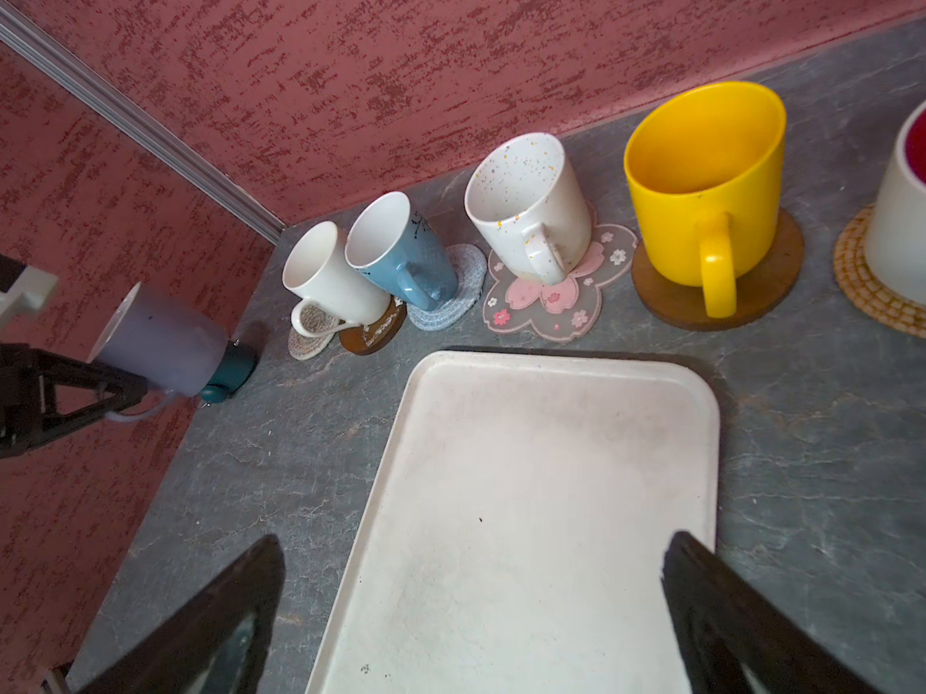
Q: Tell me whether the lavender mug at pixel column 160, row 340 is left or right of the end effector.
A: Left.
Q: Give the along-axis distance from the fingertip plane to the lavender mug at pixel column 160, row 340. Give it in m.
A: 0.255 meters.
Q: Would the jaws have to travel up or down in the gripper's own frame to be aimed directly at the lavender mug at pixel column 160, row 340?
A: Down.
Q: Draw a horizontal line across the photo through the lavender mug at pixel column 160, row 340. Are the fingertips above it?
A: No.
